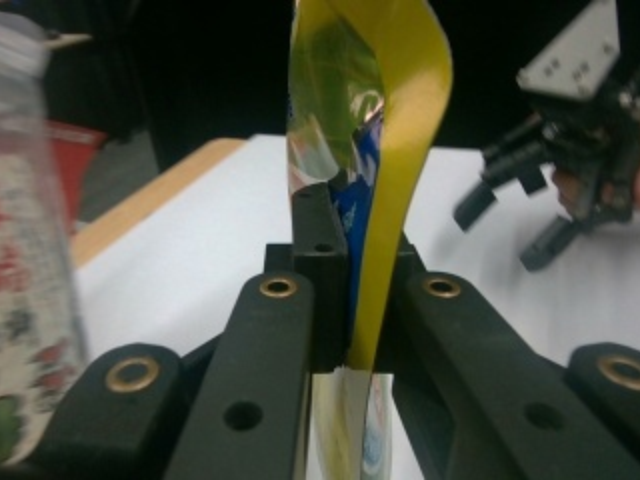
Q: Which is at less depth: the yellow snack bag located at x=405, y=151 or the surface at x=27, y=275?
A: the yellow snack bag located at x=405, y=151
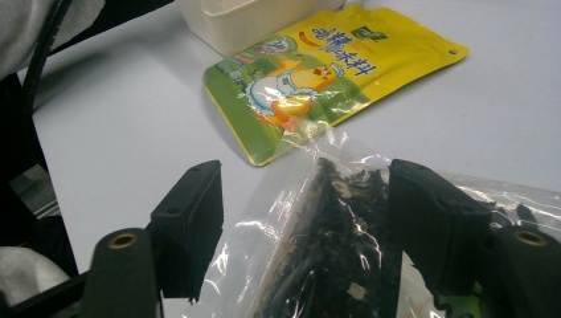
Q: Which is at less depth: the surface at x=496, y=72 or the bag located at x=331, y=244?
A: the bag located at x=331, y=244
